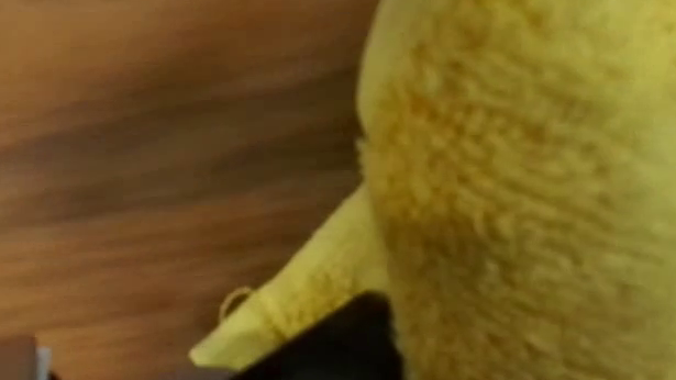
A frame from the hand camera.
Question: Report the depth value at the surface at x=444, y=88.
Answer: 119 millimetres

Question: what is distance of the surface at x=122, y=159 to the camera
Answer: 134 millimetres

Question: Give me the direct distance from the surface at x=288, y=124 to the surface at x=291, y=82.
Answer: 7 millimetres

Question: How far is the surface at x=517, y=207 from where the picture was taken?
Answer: 117 millimetres

